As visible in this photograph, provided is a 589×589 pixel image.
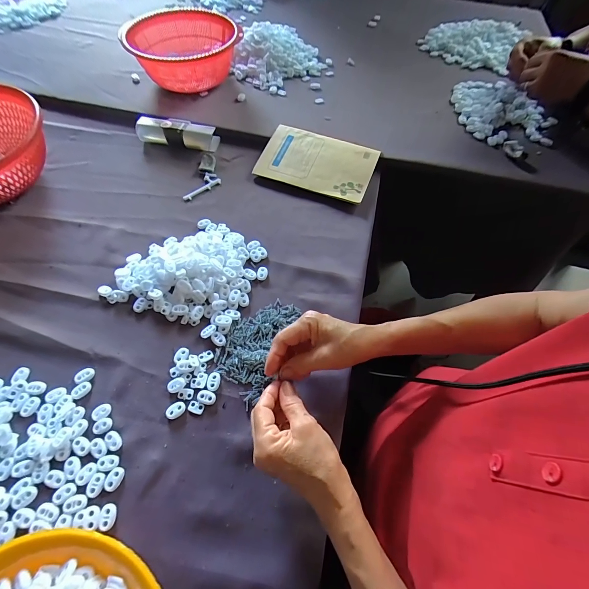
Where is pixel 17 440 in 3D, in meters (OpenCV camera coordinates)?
(-0.314, 0.166, 0.344)

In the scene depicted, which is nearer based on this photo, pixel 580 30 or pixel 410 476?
pixel 410 476

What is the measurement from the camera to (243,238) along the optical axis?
0.487m

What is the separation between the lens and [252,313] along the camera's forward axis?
1.406 feet

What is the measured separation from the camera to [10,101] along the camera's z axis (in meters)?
0.542

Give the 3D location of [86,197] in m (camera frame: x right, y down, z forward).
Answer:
(-0.373, -0.173, 0.542)

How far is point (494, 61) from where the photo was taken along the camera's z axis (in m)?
0.797

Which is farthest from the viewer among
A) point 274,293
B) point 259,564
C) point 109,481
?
point 274,293

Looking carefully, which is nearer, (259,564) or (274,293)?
(259,564)

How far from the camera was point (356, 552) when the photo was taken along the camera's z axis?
237mm

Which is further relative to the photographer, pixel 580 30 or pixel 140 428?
pixel 580 30

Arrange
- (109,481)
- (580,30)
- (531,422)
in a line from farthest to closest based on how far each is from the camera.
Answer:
(580,30) > (109,481) > (531,422)

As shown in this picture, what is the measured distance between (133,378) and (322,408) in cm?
24.0

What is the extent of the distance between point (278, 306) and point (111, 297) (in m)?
0.240

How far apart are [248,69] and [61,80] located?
44.7 centimetres

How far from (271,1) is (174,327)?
117.8 cm

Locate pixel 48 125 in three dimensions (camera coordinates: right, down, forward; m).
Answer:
(-0.514, -0.353, 0.632)

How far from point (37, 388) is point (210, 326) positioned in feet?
0.711

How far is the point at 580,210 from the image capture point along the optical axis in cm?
66.2

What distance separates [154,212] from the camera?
1.726 feet

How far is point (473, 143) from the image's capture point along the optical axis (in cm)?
62.2

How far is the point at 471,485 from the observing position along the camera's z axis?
244 millimetres

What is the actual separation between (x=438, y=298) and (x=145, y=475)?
93.5 centimetres
